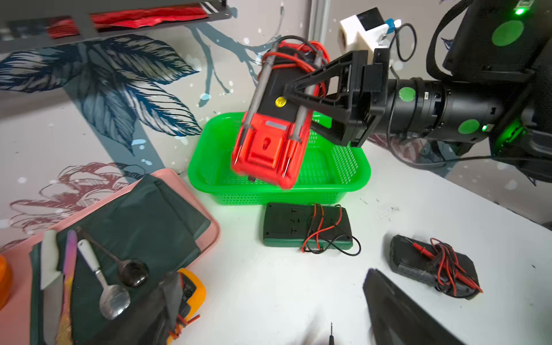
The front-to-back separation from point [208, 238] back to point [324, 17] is 8.2 inches.
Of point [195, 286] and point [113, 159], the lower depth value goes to point [195, 286].
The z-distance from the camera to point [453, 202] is 18.0 inches.
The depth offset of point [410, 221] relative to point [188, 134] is -4.3 inches.
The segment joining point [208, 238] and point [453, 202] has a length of 22.3 inches.
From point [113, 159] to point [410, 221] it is 26.4 inches.
